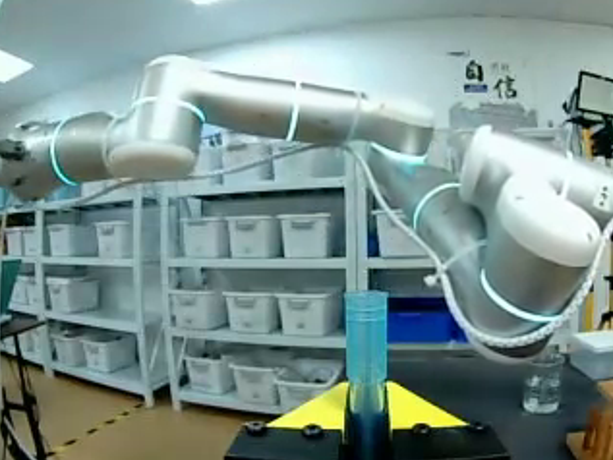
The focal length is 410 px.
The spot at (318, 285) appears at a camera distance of 2.568 m.
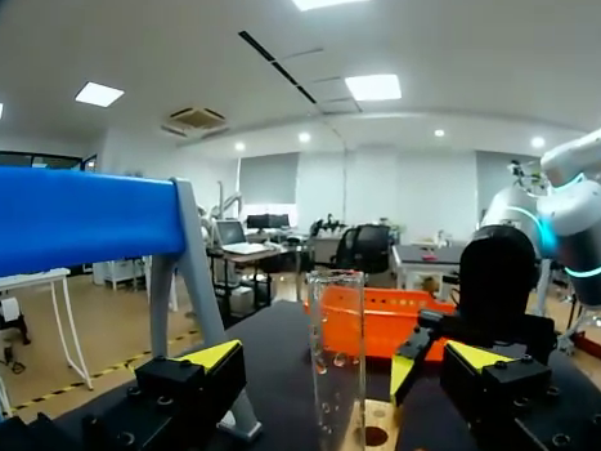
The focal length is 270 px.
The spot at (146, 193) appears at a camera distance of 0.210 m.
